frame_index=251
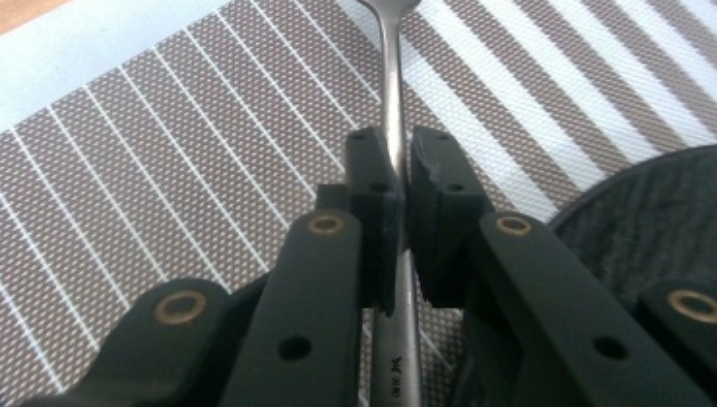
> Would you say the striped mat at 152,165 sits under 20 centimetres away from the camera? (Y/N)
Y
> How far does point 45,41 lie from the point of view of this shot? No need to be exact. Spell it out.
fourteen centimetres
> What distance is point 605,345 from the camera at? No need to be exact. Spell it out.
six centimetres
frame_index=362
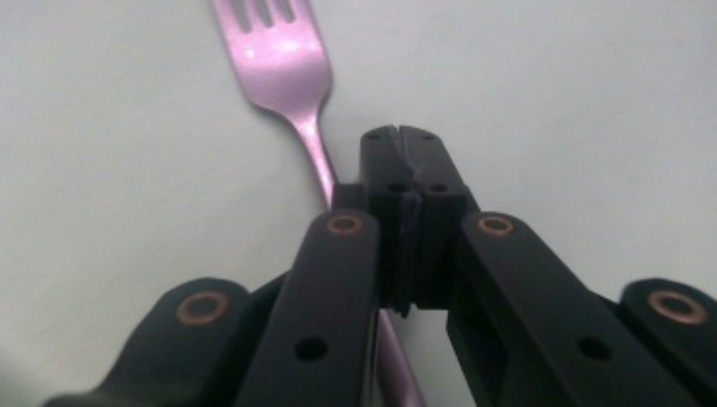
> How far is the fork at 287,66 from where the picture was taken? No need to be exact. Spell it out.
eleven centimetres
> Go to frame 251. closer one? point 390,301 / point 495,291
point 495,291
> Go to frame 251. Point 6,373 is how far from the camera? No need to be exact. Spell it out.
twelve centimetres
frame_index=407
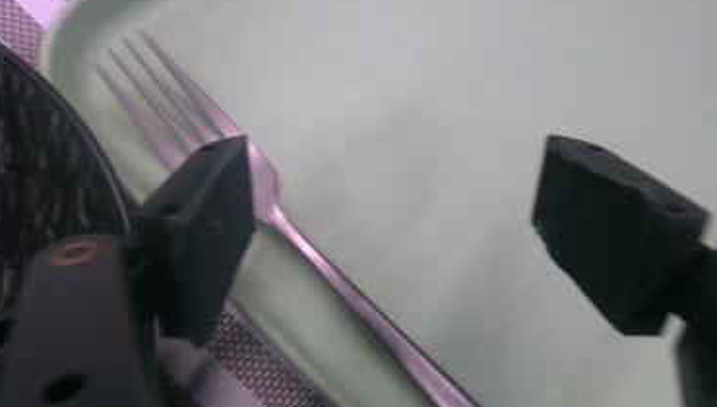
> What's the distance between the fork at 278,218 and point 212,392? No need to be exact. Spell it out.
five centimetres
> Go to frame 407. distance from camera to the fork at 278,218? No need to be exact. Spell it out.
thirteen centimetres
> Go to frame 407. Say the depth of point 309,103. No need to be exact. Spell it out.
fifteen centimetres
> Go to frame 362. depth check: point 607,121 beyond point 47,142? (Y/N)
Y
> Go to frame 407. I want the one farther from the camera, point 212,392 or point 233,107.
point 233,107
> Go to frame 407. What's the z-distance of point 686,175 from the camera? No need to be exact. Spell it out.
seventeen centimetres
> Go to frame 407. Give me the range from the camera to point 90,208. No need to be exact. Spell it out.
eleven centimetres
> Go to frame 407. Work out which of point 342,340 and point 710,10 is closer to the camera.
point 342,340
